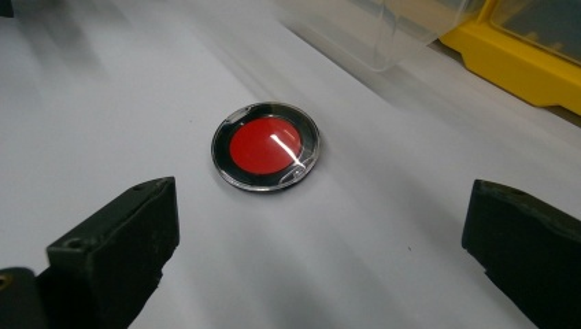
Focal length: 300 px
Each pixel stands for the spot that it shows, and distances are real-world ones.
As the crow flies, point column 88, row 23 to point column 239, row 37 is 14.6 cm.
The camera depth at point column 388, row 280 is 13.3 cm.
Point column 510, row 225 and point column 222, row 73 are 19.7 cm apart.
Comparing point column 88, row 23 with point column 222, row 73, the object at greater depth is point column 88, row 23.
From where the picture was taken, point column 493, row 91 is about 19.3 cm away.
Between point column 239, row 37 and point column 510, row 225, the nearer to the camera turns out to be point column 510, row 225.
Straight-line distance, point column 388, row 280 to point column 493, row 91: 14.7 cm.
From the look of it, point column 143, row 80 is 22.0 cm from the camera.
